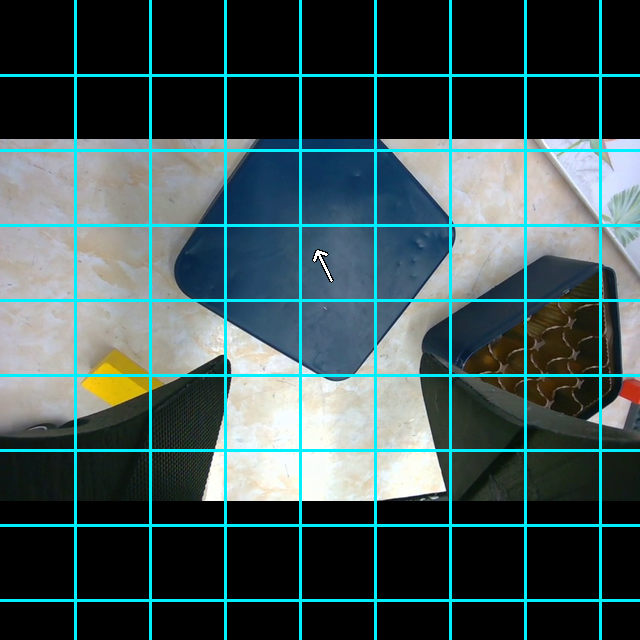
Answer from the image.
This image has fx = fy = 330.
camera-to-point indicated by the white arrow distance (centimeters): 27
